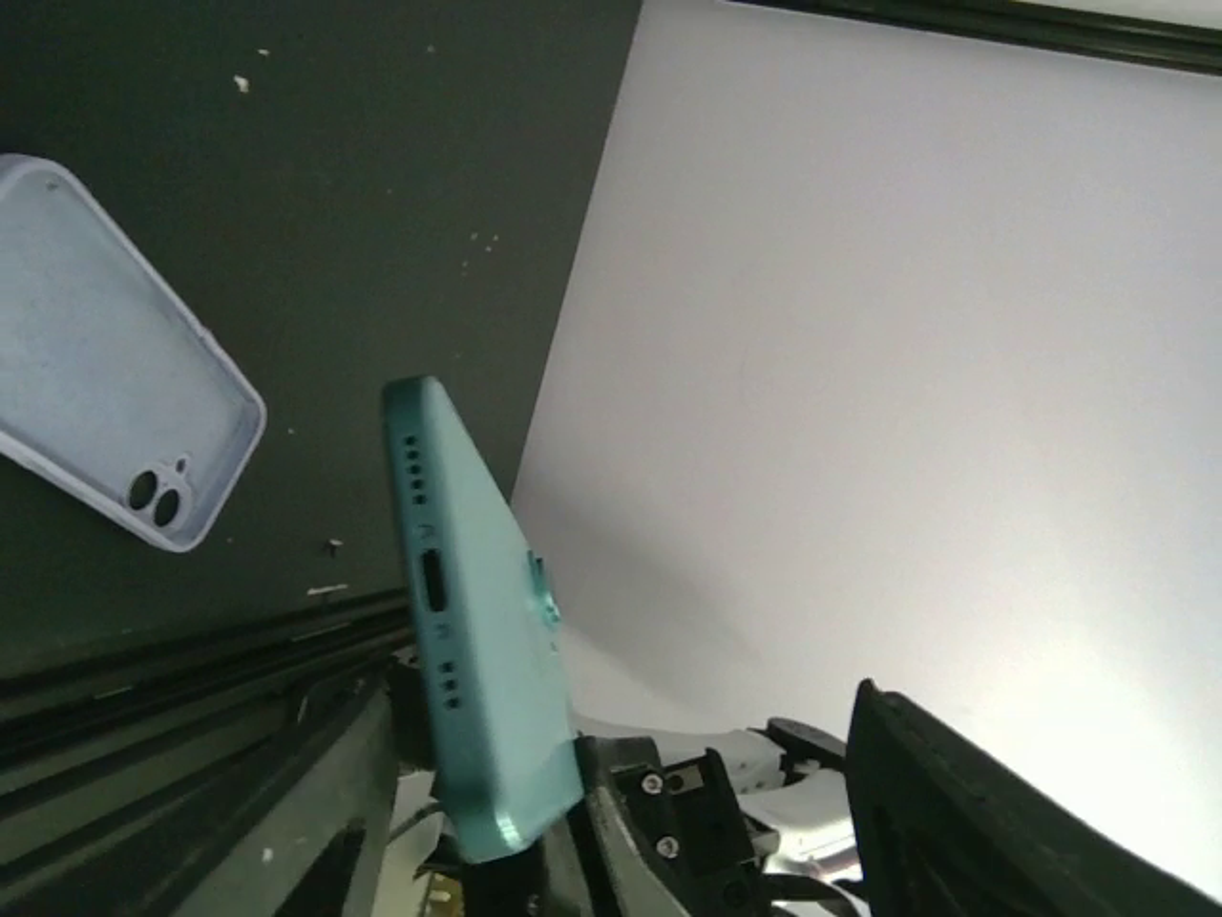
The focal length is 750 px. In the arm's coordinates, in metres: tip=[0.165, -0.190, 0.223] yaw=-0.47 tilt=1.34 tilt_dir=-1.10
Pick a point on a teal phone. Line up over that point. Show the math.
Teal phone: at (510, 772)
Where the gripper would land: (458, 674)
Gap right in the image ≈ -0.008 m (measured in the arm's xy plane; from this camera angle, the point appears right of the landing spot)
Gap up in the image ≈ -0.010 m
Image right, in the arm's axes = (cos(yaw), sin(yaw)) = (cos(-0.47), sin(-0.47)) = (0.892, -0.453)
Image up, in the arm's axes = (-sin(yaw), cos(yaw)) = (0.453, 0.892)
Move = gap right * image right + gap up * image up = -0.008 * (0.892, -0.453) + (-0.010) * (0.453, 0.892) = (-0.012, -0.005) m
Goal = tip + move = (0.165, -0.190) + (-0.012, -0.005) = (0.153, -0.195) m
Length of the move = sqrt((-0.012)^2 + (-0.005)^2) = 0.013 m
Lined up to begin with (within 0.02 m)? 0.013 < 0.02, so yes
